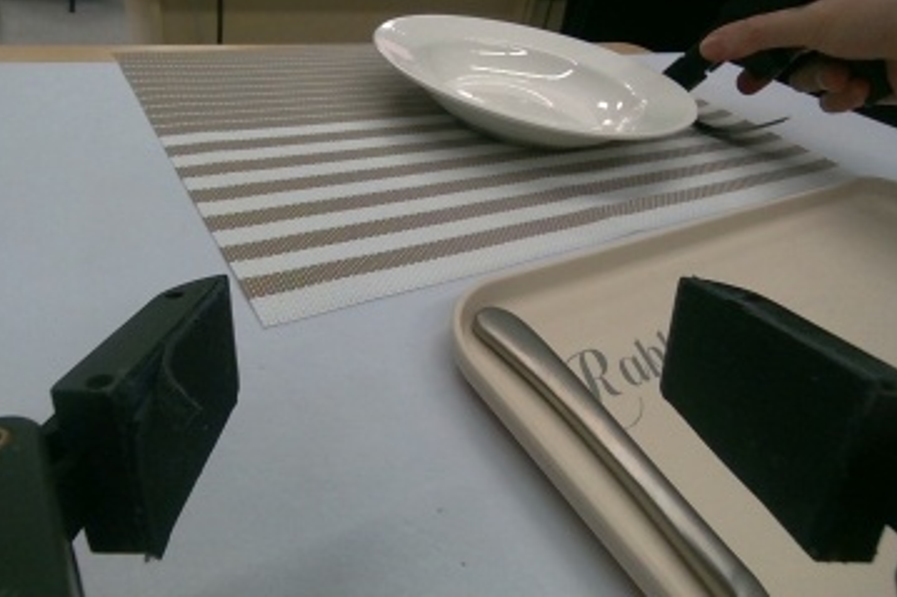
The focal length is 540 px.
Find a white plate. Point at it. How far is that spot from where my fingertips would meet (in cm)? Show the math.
Where the fingertips would meet: pixel (443, 307), depth ≈ 11.2 cm
White plate: pixel (540, 88), depth ≈ 41.0 cm
Forward = object depth − fingertip depth = 41.0 − 11.2 = 29.8 cm
Right of the fingertips ≈ 10.1 cm
Down from the fingertips ≈ -16.1 cm
Distance = √(forward² + right² + down²) = √(29.8² + 10.1² + (-16.1)²) = 35.3 cm
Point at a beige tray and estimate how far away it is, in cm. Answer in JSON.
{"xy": [823, 251], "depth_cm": 29.0}
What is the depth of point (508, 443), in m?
0.17
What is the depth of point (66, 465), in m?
0.06
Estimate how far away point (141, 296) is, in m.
0.19
